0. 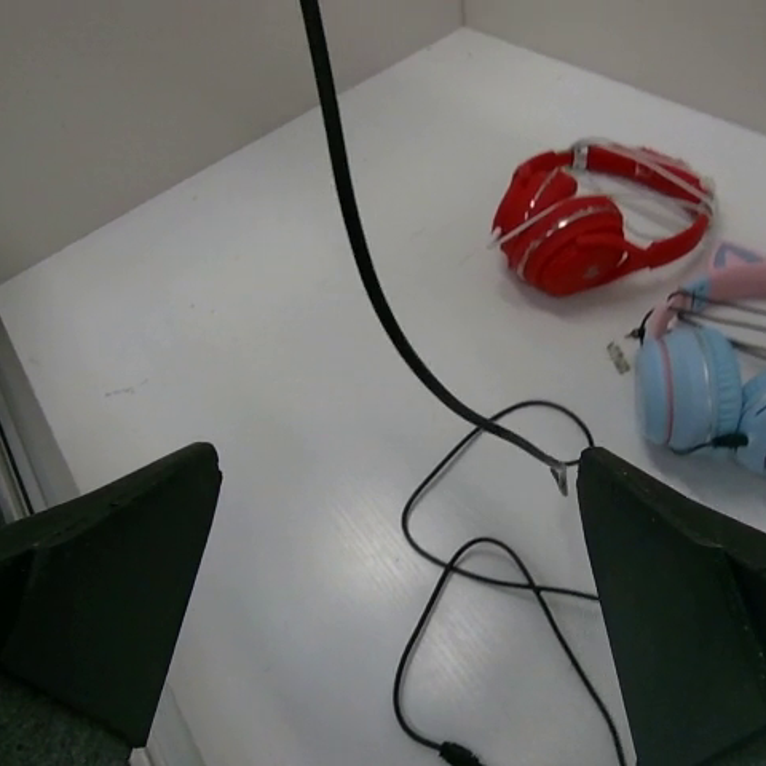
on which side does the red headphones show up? Right.
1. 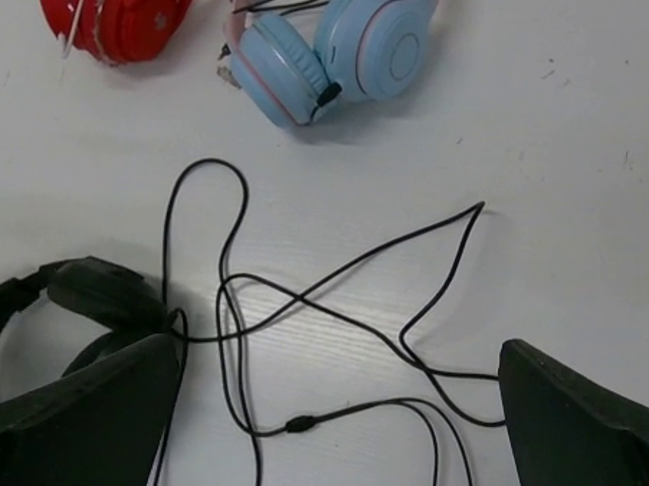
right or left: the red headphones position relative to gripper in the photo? Left.
